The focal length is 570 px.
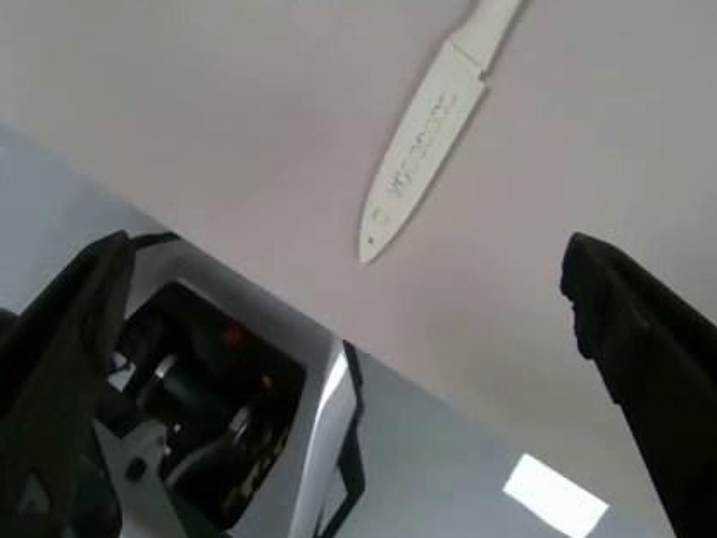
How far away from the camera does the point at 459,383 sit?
10.68 inches

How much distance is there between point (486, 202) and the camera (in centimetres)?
26.3

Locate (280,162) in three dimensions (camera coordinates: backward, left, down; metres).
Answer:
(-0.272, 0.039, -0.052)

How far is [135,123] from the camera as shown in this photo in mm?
279

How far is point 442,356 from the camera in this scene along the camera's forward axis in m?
0.271

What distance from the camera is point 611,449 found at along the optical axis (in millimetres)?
267

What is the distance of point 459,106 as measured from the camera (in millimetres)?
259

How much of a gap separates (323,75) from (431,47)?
0.170ft

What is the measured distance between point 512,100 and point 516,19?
0.036m

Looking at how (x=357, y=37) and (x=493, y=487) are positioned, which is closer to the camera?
(x=357, y=37)

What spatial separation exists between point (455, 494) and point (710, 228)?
88.6 centimetres

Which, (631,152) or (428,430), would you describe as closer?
(631,152)

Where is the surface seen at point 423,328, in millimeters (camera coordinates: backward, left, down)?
(-271, -30, 28)

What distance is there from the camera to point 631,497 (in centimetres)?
26.8

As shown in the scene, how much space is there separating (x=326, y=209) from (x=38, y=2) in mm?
191

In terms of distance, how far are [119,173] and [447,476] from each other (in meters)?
0.909

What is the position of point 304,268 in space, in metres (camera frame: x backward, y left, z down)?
(-0.275, 0.027, 0.000)

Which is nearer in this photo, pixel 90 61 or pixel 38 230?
pixel 90 61

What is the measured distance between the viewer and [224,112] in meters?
0.273

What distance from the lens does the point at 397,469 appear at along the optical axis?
1.050 metres

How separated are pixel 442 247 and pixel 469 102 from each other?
0.067 m
